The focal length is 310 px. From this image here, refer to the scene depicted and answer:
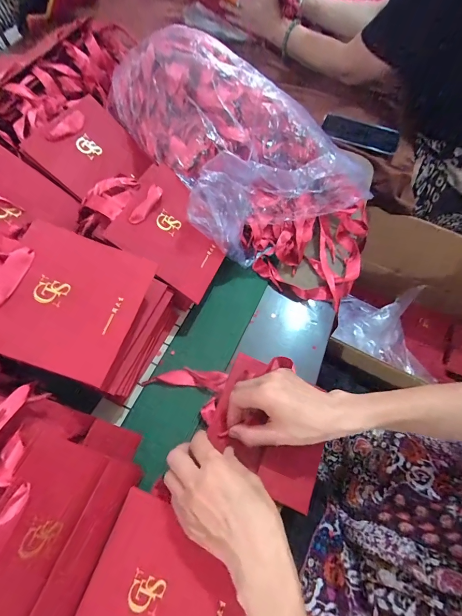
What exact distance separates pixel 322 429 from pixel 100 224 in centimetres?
33.7

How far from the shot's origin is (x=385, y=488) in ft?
1.378

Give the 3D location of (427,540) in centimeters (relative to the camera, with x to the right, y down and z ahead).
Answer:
(21.4, 25.4, 33.4)

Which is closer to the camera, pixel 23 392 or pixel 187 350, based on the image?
pixel 23 392

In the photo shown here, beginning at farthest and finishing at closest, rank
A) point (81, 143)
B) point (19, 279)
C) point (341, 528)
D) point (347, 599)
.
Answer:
point (81, 143)
point (341, 528)
point (347, 599)
point (19, 279)

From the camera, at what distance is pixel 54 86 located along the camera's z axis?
512mm

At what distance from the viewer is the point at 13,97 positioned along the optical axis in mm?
476

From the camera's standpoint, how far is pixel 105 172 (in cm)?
45.6

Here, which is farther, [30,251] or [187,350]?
[187,350]

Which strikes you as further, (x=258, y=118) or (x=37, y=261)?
(x=258, y=118)

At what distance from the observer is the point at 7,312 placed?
29.6cm

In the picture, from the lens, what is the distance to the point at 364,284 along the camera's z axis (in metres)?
0.861

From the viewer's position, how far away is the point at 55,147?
1.376 feet

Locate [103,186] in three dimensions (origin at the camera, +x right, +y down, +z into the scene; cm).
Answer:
(-16.2, -15.5, 38.9)

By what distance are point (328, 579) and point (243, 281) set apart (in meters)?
0.378

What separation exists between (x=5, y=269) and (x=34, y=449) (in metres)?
0.176

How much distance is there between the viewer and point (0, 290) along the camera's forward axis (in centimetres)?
30.0

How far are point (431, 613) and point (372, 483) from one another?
0.143 m

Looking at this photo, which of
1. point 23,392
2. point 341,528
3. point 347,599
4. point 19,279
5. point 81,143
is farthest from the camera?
point 81,143

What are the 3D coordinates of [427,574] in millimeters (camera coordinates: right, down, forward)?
(201, 273, 313)

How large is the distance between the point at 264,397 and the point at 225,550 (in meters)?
0.133

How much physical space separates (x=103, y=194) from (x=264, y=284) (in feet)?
0.827

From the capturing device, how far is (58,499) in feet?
0.871
